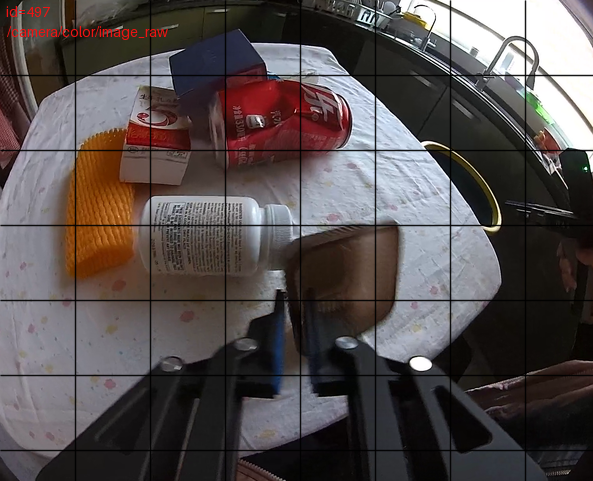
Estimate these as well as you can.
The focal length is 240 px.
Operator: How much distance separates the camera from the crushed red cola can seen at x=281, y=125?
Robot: I'd estimate 16 cm.
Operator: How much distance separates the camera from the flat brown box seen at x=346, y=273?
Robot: Roughly 12 cm.
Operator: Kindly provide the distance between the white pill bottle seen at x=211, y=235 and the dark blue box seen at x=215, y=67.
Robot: About 15 cm, straight-line.
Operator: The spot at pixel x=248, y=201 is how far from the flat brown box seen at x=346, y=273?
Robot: Best guess: 6 cm.
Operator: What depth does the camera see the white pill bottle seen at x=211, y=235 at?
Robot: The white pill bottle seen at x=211, y=235 sits about 12 cm away.
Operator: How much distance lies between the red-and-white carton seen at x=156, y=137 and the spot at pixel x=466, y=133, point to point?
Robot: I'd say 86 cm.
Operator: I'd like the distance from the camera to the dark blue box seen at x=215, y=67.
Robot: 15 cm from the camera.
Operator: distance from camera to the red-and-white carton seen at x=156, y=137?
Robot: Estimated at 14 cm.
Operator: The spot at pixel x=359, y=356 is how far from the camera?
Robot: Around 7 cm.
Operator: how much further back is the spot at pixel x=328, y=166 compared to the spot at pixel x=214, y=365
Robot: Just about 16 cm.
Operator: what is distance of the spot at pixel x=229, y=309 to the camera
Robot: Approximately 14 cm.
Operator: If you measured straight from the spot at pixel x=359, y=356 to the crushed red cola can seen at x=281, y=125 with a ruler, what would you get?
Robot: 15 cm or so.
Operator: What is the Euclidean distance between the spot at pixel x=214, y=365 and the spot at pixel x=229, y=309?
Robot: That's roughly 8 cm.
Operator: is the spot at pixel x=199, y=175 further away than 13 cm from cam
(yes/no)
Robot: yes
